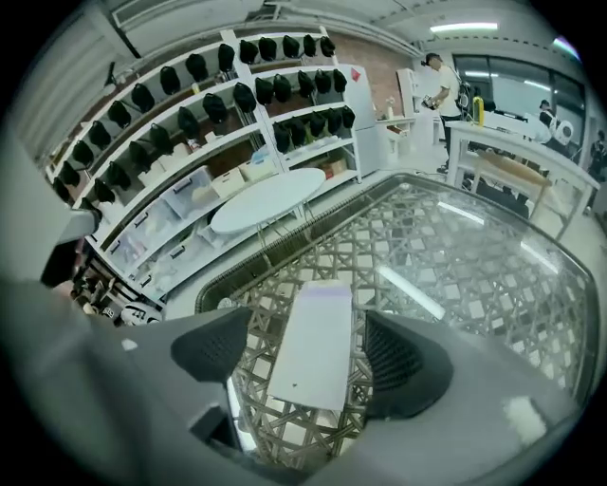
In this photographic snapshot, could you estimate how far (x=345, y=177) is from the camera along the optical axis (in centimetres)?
165.1

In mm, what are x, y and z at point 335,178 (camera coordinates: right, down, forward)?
(348, -766, 1669)

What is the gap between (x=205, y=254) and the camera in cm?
120.9

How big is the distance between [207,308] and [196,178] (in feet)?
3.541

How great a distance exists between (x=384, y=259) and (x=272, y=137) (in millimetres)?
1293

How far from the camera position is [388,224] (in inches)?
10.04

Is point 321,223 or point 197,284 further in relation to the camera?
point 197,284

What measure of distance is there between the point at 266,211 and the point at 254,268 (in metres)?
0.195

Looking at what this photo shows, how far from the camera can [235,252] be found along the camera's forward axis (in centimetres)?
144.1

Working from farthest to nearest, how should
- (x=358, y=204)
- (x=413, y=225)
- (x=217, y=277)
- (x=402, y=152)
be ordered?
(x=402, y=152)
(x=358, y=204)
(x=217, y=277)
(x=413, y=225)

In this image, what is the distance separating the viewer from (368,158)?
165.5cm

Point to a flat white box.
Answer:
[317, 347]

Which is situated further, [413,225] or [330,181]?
[330,181]

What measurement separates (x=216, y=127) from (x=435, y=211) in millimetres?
1954

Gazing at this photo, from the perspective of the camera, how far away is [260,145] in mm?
1462

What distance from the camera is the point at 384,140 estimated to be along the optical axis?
1707 millimetres

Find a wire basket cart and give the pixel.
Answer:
(465, 256)

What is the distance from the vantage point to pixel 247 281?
0.274m

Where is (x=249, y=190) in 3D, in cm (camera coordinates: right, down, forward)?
(-29.5, -26.0, 68.4)
